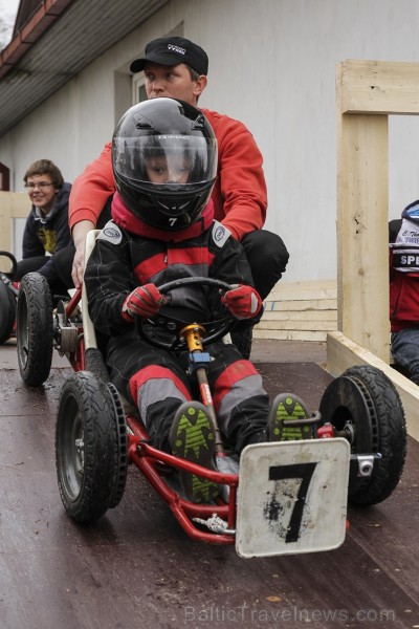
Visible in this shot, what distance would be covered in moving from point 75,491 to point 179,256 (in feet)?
3.31

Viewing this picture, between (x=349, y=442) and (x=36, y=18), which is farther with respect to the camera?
(x=36, y=18)

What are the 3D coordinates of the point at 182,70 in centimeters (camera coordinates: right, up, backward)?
(-12, 113, -466)

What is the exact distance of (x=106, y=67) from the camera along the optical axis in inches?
501

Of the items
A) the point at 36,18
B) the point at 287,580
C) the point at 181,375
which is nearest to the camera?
the point at 287,580

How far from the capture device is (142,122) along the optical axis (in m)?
3.61

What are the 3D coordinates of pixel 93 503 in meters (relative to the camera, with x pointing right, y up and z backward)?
(-0.35, -0.56, -3.01)

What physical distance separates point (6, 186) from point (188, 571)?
16747 millimetres

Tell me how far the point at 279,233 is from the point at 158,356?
5397mm

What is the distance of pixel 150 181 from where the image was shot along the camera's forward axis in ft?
11.8

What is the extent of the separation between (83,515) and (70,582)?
0.31m

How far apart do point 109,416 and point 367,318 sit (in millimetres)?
2361

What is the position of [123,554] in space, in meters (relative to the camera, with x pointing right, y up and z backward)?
(-0.26, -0.71, -2.97)

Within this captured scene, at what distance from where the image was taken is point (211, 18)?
976 cm

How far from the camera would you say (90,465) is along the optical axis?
2955 mm

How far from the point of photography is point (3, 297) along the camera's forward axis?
5965 millimetres

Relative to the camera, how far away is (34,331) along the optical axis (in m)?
4.71

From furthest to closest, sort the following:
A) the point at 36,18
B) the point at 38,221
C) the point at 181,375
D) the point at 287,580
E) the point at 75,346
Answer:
the point at 36,18, the point at 38,221, the point at 75,346, the point at 181,375, the point at 287,580

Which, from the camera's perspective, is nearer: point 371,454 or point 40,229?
point 371,454

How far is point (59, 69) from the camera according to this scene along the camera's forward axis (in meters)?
13.6

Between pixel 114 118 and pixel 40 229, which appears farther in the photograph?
pixel 114 118

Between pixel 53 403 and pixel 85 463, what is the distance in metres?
1.68

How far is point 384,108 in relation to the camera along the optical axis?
16.4 ft
